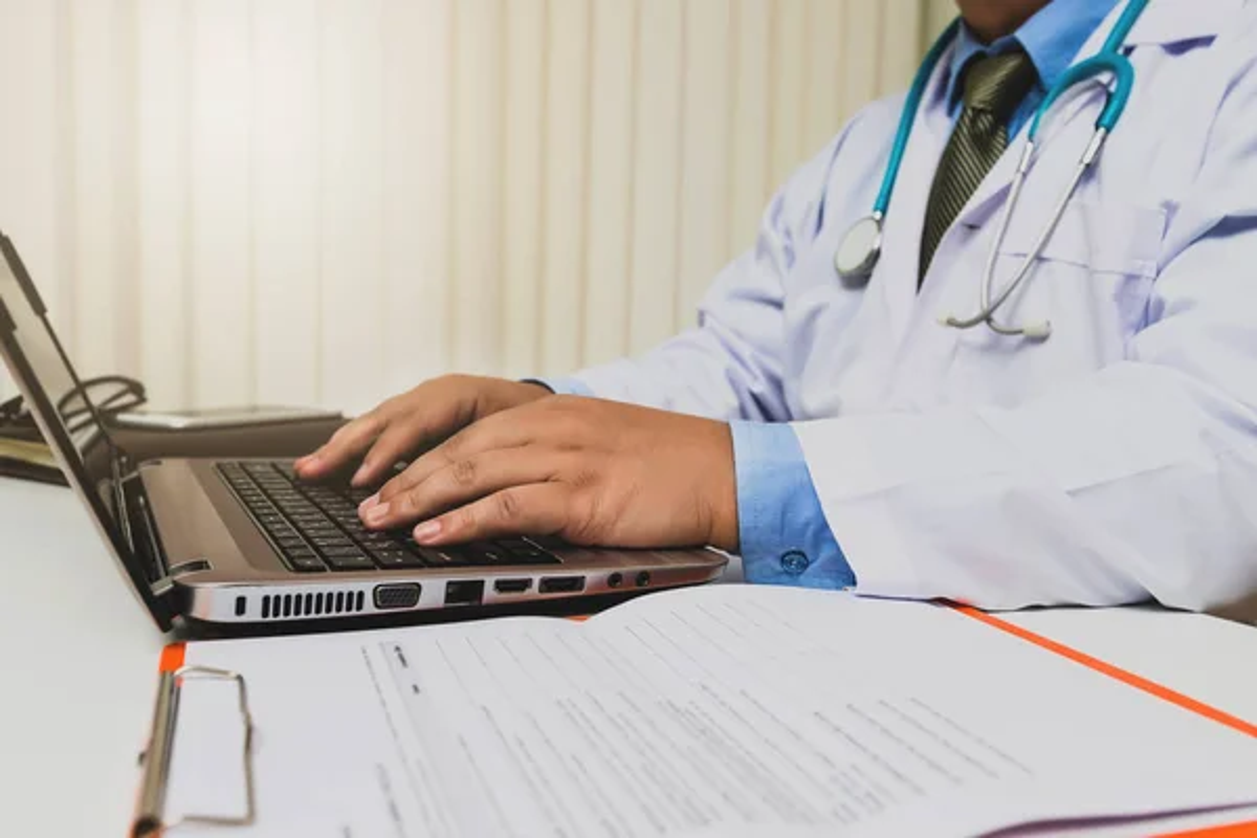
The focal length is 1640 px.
Lengthwise, the stethoscope chest piece comes in at around 5.1 centimeters.
The stethoscope chest piece at column 859, row 252 and the striped tie at column 975, row 139 are 10.7 centimeters apart.
The distance of the laptop keyboard at column 342, row 533 from the shirt cuff at column 782, row 512 is about 21.6 centimeters.
